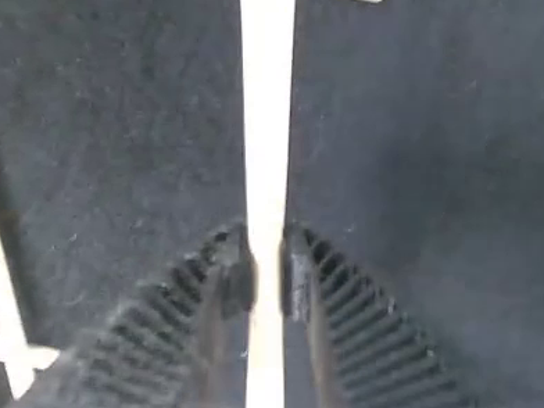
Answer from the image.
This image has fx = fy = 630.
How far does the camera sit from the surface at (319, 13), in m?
The depth is 0.175 m.
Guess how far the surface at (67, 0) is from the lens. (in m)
Roughly 0.173 m from the viewpoint.
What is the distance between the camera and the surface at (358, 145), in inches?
That's 7.1 in.
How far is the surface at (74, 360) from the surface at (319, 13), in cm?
I'd say 11.8 cm.
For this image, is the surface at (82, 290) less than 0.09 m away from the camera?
no
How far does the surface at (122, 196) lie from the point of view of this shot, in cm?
I'd say 18.2 cm.
